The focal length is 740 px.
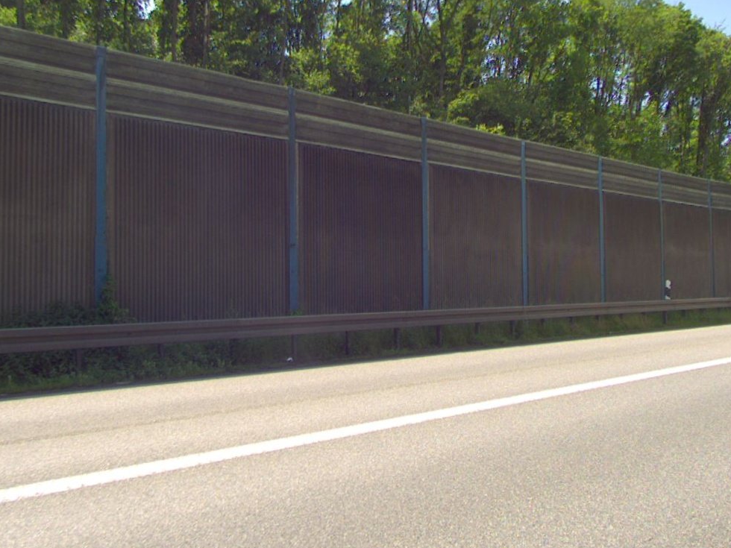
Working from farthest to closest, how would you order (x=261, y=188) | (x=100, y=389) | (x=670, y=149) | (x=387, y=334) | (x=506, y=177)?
(x=670, y=149)
(x=506, y=177)
(x=387, y=334)
(x=261, y=188)
(x=100, y=389)

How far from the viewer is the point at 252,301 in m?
13.5

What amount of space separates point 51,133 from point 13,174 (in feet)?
2.96

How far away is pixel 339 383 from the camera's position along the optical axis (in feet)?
32.5

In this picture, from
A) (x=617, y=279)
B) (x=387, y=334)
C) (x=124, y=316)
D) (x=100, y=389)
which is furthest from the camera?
(x=617, y=279)

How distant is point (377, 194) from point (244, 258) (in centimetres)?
381

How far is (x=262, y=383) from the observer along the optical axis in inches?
385

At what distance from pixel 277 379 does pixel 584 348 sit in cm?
732

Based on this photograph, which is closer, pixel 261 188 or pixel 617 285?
pixel 261 188

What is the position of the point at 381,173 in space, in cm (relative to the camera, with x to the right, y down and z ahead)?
(33, -209, 1609)

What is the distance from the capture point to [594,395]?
9.29 meters

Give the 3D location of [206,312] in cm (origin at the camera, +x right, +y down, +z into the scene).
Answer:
(-279, 64, 1275)

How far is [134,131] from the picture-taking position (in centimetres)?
1186

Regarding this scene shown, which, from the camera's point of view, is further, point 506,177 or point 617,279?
point 617,279

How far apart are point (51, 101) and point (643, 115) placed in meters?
73.8

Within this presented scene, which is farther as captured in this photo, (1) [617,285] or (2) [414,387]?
(1) [617,285]

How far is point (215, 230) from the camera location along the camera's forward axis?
12.9 meters

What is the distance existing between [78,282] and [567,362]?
314 inches

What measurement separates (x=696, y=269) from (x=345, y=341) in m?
17.6

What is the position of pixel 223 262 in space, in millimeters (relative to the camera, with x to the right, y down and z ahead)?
(-2537, -199, 13034)

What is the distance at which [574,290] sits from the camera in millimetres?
21395

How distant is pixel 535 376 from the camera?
10.9 m

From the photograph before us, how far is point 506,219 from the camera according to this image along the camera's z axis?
19.3 m
